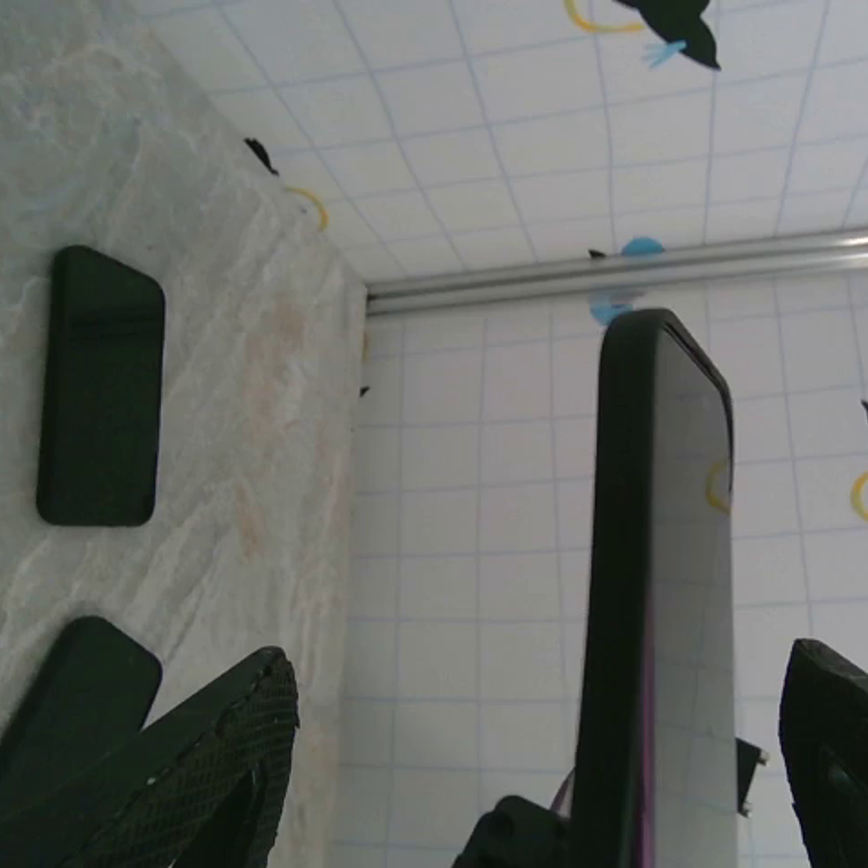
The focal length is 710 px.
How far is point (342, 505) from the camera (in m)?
0.688
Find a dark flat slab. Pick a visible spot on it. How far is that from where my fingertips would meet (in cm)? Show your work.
Where the fingertips would meet: at (539, 681), depth ≈ 9.6 cm
Dark flat slab: at (102, 386), depth ≈ 38.6 cm
Forward = object depth − fingertip depth = 38.6 − 9.6 = 29.0 cm
Right of the fingertips ≈ -23.6 cm
Down from the fingertips ≈ -6.1 cm
Total distance = √(forward² + right² + down²) = √(29.0² + (-23.6)² + (-6.1)²) = 37.9 cm
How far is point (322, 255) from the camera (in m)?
0.685
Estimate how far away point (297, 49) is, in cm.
50.6
